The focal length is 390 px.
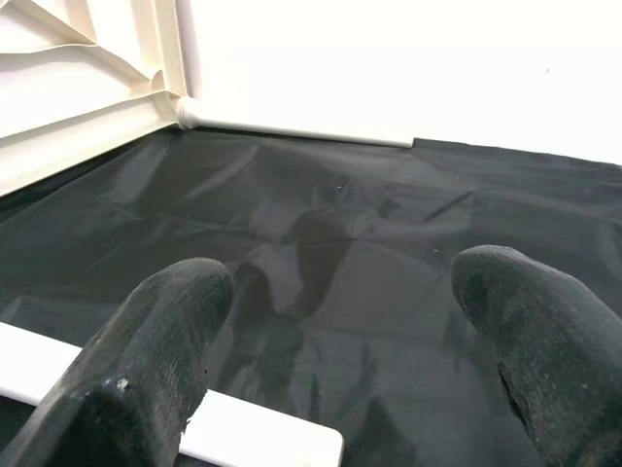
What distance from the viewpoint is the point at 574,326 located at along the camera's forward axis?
0.210ft

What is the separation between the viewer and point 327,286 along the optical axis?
286 mm

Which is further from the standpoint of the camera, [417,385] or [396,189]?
[396,189]

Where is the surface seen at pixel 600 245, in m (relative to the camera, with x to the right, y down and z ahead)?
(0.263, 0.017, 0.354)

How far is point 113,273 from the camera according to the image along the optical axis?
29.4 cm

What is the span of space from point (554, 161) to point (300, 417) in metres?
0.484

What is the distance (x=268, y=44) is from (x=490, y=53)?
0.313 meters

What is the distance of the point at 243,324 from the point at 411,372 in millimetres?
105

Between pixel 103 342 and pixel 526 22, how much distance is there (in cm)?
55.1

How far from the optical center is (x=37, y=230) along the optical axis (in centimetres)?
34.9

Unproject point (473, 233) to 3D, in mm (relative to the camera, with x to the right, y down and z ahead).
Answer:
(154, 6, 368)

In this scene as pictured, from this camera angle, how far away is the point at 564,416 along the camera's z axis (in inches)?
2.53

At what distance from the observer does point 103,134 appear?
0.516 m

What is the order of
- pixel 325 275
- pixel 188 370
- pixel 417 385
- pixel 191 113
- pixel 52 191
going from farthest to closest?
pixel 191 113
pixel 52 191
pixel 325 275
pixel 417 385
pixel 188 370

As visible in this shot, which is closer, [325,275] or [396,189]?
[325,275]

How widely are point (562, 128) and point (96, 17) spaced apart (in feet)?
1.919

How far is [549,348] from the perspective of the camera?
67 millimetres

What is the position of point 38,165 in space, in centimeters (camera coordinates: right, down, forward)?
(-30.1, -6.7, 43.5)

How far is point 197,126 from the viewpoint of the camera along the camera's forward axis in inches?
25.53

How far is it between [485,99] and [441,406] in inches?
17.01

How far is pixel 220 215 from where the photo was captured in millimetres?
385

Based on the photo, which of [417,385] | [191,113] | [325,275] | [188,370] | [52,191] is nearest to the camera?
[188,370]

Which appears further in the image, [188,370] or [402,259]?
[402,259]
